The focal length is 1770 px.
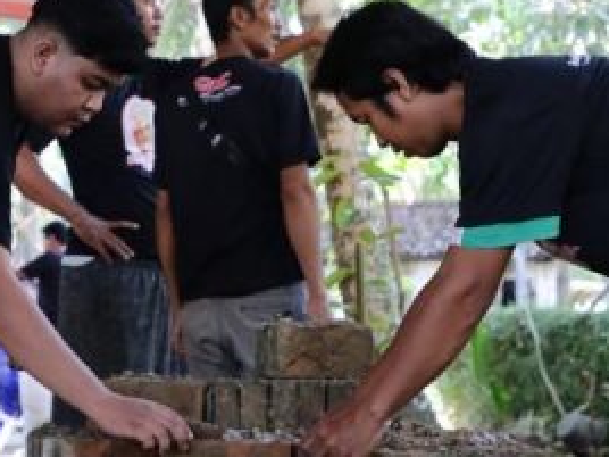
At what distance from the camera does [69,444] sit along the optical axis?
4.09 m

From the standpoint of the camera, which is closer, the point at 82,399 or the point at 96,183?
the point at 82,399

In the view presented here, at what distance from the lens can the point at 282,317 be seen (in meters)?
5.32

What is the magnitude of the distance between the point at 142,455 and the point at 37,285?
824 cm

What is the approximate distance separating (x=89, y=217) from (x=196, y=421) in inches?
73.2

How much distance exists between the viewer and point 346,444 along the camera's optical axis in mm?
3685

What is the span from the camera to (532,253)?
1025 inches

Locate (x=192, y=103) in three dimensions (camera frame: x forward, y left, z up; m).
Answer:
(5.99, 0.38, 0.42)

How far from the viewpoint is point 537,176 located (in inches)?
140

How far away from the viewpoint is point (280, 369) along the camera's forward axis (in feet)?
15.4

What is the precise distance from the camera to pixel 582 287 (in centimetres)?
2788

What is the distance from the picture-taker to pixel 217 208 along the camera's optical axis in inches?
231

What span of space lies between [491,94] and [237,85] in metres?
2.44

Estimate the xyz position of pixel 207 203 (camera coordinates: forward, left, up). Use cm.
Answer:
(590, 32, 8)

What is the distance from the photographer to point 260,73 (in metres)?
5.98

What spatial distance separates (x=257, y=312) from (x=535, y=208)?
94.9 inches

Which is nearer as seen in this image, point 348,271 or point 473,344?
point 348,271

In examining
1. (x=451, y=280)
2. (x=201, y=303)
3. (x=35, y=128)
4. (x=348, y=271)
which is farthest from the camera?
(x=348, y=271)

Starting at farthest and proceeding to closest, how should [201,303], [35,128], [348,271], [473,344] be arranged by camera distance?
[473,344] > [348,271] > [201,303] > [35,128]

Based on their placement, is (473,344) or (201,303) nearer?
(201,303)

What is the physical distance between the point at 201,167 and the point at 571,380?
7.05m

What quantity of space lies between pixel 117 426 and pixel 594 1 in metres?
17.6

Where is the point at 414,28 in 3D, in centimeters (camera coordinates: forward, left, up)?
(368, -23, 41)
